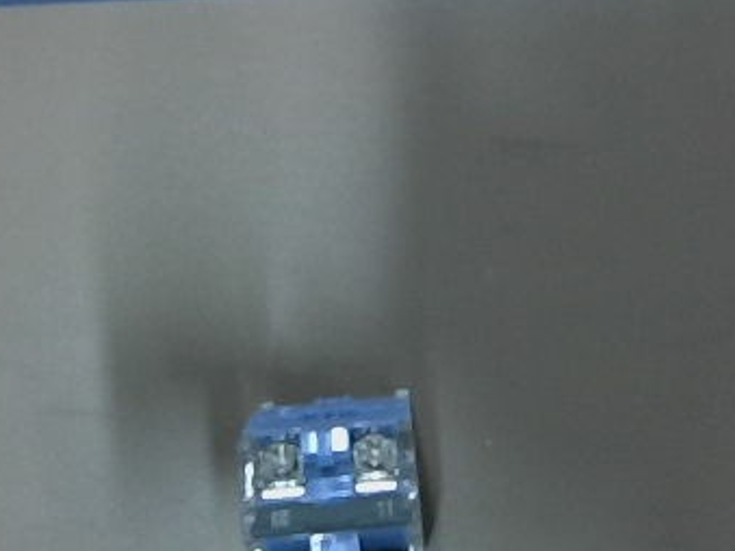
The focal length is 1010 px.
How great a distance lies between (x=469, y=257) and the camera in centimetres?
19.7

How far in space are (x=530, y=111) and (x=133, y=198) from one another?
79mm

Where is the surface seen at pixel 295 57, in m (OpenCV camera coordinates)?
(-0.014, -0.042, 0.195)

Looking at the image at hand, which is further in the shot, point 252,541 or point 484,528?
point 484,528

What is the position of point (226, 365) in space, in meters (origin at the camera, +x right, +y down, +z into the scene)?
(-0.028, 0.018, 0.200)

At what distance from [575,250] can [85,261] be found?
0.097 m

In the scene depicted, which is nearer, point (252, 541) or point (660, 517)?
point (252, 541)

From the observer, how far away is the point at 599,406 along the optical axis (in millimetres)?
198

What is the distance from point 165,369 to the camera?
200mm

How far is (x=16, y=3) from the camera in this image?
0.196 meters

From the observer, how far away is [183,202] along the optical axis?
198 millimetres

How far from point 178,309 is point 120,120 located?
0.039 meters

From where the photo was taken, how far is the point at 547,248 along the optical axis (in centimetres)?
19.6

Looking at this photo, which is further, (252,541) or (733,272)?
(733,272)

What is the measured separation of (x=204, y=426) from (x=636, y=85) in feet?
0.353

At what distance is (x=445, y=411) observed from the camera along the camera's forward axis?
19.9 centimetres

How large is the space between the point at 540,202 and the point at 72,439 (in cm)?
10.4

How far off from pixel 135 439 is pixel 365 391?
4.7cm

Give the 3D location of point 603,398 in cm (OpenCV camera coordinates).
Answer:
(4.6, 2.4, 19.8)

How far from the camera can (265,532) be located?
16.4 cm

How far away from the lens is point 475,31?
0.194 metres
